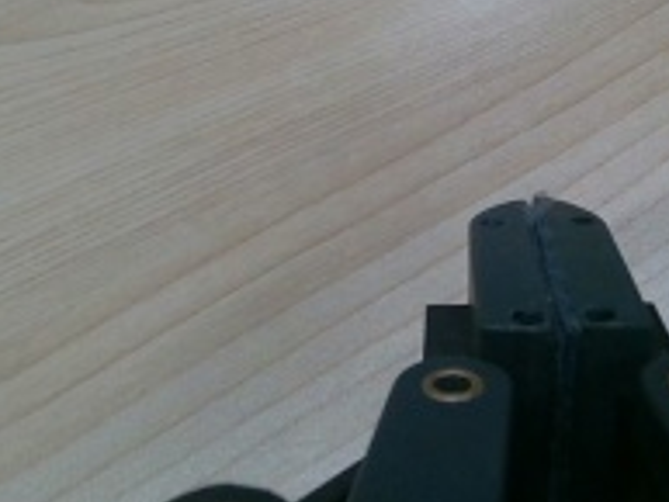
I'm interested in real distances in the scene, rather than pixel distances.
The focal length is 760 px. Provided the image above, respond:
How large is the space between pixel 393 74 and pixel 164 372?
0.095 m

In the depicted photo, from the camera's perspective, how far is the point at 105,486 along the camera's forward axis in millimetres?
161

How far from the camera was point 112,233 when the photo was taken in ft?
0.627

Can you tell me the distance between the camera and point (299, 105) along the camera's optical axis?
0.660ft

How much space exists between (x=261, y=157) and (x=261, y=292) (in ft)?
0.125

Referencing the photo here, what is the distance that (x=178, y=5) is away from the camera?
227mm

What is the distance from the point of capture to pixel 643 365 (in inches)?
3.08

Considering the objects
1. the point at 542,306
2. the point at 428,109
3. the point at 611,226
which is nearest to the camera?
the point at 542,306

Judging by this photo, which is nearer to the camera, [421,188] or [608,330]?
[608,330]

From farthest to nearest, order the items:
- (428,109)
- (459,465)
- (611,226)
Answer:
(428,109) > (611,226) > (459,465)

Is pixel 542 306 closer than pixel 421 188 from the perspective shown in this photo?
Yes

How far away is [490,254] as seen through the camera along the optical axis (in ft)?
0.325

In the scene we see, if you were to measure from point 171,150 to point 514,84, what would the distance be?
0.091m

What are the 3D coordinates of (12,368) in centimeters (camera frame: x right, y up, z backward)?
(-6.9, -2.6, -17.8)

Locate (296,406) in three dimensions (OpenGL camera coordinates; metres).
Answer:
(-0.007, -0.033, -0.162)

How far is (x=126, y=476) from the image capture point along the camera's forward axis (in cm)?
16.2

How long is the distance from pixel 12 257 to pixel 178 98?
5.7 cm

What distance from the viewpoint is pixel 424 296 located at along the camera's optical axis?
16.9cm

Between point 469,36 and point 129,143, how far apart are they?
0.312 feet

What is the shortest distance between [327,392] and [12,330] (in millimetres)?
74

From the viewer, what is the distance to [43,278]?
7.39 inches

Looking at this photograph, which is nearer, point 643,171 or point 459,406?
point 459,406

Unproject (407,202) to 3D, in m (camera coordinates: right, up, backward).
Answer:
(0.018, 0.012, -0.181)
